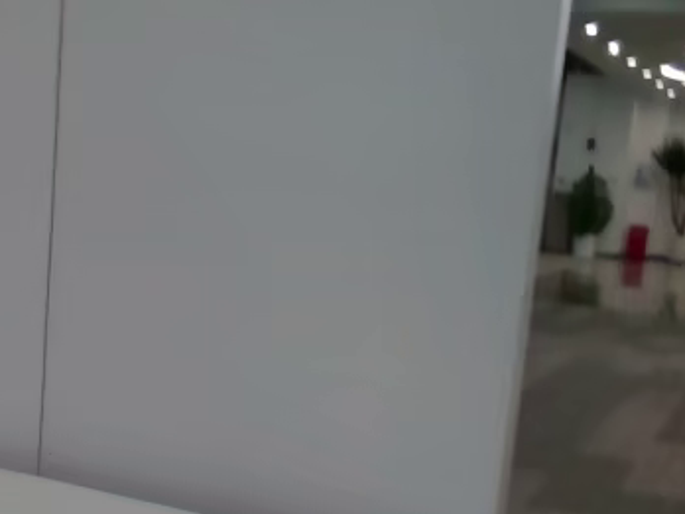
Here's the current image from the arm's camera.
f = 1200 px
Quick one: the spot at [626, 243] nearer the lens than the spot at [398, 119]? (yes/no) no
What distance separates the spot at [595, 4] from the camera in centimeters? about 588.8 cm
If you stretched a string from the spot at [398, 119] straight to the spot at [615, 233], how long would it be in centimeters? about 516.6 cm
In terms of distance to the camera, which is greater: the spot at [615, 233] or the spot at [126, 465]? the spot at [615, 233]
